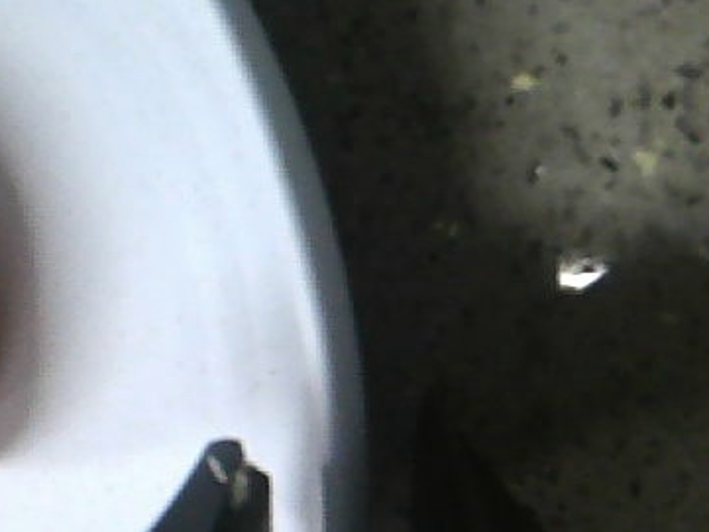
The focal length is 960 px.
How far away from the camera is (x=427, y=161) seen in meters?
0.122

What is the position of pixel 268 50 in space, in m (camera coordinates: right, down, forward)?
(-0.009, -0.022, 0.099)

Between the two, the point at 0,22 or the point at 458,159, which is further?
the point at 0,22

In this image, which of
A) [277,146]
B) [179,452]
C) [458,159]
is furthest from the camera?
[179,452]

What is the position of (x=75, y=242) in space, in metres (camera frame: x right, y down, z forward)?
(-0.045, -0.004, 0.153)

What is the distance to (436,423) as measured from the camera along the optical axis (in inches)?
5.03

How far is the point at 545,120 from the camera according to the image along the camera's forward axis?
113mm

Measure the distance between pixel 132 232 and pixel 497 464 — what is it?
0.208ft

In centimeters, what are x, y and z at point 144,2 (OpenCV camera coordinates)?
(-2.9, -3.6, 13.2)

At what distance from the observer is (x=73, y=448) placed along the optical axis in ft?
0.532

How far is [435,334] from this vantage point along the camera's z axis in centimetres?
12.6

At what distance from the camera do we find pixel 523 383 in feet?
0.396

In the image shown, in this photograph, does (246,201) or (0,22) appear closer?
(246,201)

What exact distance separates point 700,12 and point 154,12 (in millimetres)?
70

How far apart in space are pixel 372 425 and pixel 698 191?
0.175ft

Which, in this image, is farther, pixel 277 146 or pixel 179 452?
pixel 179 452

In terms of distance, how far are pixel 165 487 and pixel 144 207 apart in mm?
44

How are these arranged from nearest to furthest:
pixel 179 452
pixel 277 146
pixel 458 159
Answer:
pixel 277 146 → pixel 458 159 → pixel 179 452

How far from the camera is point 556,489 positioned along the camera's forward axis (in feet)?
0.398

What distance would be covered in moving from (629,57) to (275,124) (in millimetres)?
40

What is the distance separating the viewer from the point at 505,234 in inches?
4.65

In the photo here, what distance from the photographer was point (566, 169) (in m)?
0.113
